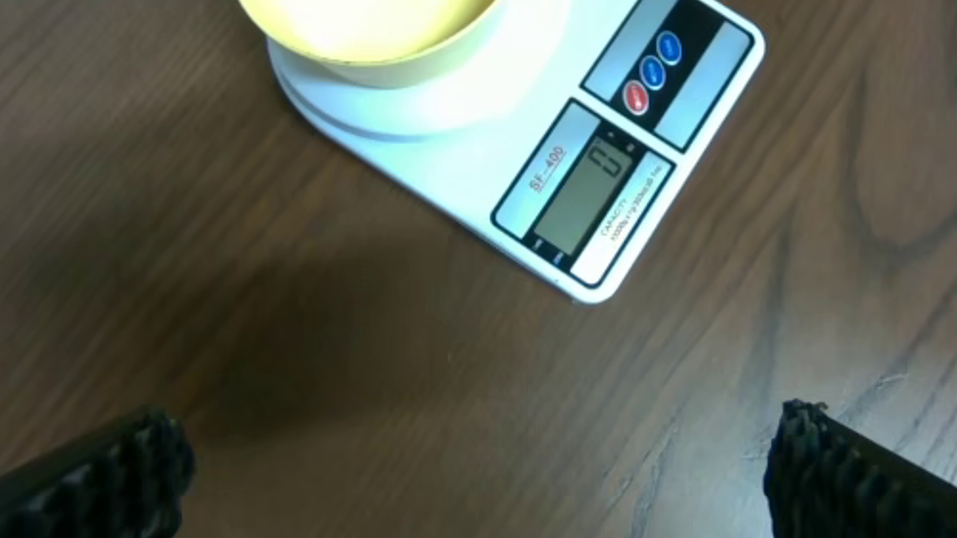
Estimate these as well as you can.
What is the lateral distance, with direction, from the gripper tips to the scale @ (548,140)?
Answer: 2.9cm right, roughly.
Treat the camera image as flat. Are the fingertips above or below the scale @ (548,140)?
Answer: The fingertips appear below the scale @ (548,140) in the camera image.
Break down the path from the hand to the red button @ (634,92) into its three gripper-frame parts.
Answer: It needs 6.8cm right, 0.4cm up and 20.6cm forward.
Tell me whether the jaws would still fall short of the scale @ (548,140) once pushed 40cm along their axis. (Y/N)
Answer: N
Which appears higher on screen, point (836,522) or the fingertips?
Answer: The fingertips are higher in the image.
